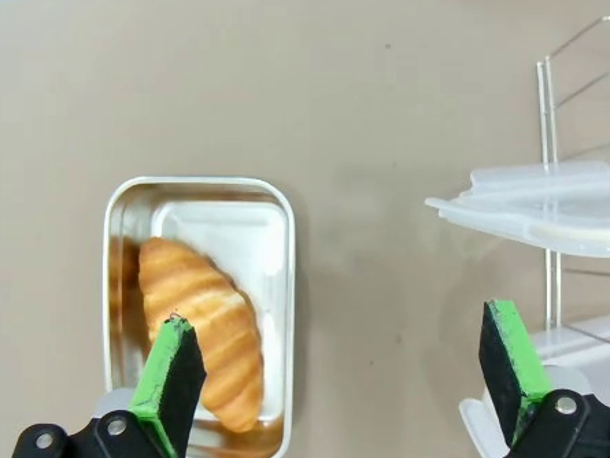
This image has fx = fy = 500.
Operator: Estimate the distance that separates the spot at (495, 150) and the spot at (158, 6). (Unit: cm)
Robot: 28.7
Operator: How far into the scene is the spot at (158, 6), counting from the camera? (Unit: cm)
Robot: 36.9
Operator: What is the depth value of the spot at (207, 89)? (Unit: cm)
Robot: 36.1
